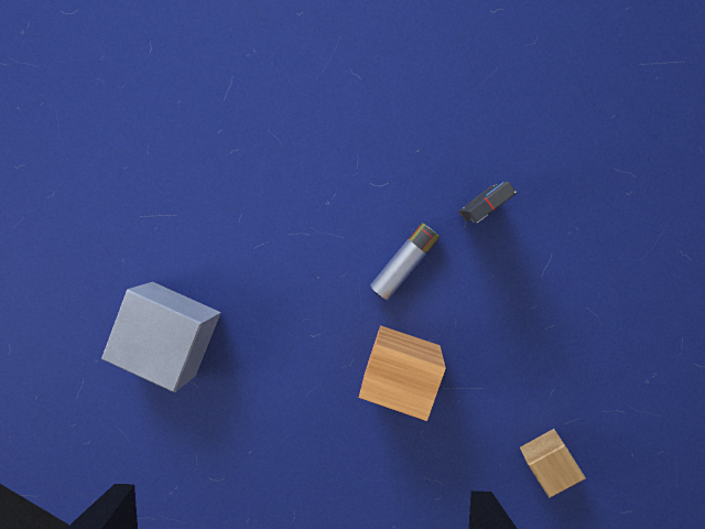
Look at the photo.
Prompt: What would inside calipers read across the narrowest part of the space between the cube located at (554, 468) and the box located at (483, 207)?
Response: 14 cm

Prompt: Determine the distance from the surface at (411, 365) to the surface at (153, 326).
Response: 15 cm

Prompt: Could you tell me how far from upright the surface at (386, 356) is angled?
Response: 90 deg

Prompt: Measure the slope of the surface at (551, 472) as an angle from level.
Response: 0 deg

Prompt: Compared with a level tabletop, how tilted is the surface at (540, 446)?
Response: 90 deg

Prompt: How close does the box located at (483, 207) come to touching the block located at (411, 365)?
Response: 8 cm

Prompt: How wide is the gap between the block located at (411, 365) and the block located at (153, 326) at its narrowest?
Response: 10 cm

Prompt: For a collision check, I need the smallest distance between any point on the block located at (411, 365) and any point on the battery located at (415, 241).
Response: 2 cm

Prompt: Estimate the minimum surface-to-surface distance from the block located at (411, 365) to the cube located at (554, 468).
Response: 7 cm

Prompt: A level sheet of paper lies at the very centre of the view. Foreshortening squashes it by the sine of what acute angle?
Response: 82 deg

